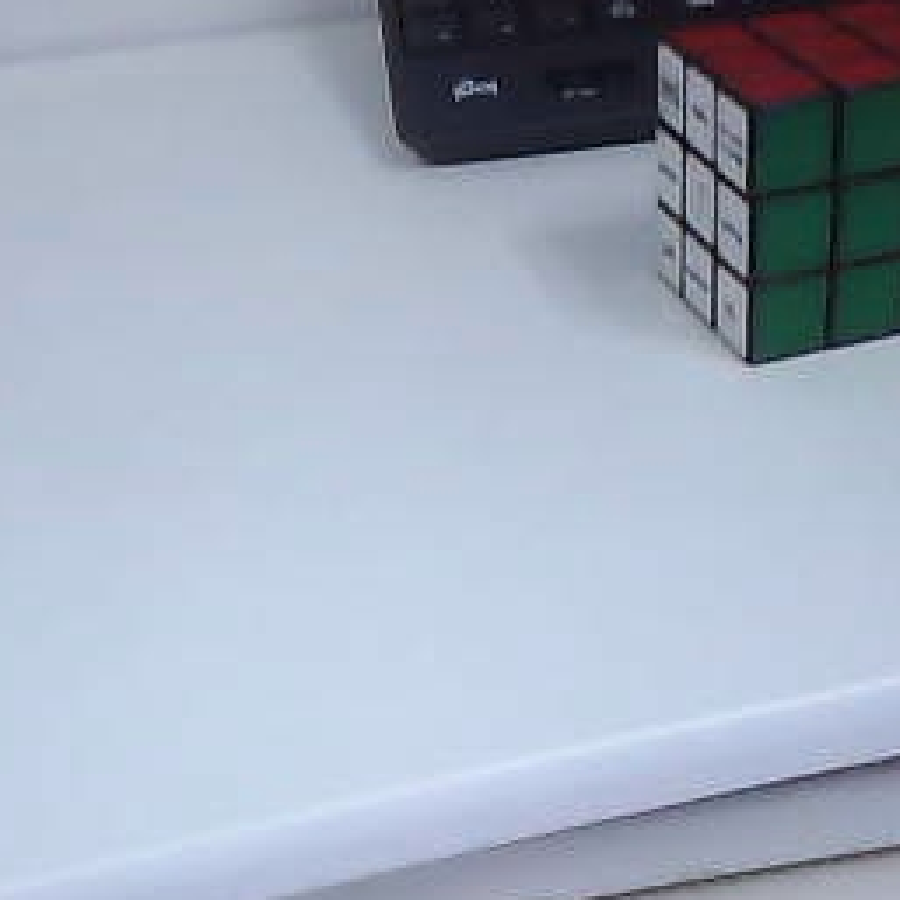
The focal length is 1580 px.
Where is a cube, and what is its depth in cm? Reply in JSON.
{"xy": [821, 138], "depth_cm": 33.0}
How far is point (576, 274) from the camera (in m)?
0.404
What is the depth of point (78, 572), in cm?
31.7
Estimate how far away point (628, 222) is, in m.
0.427
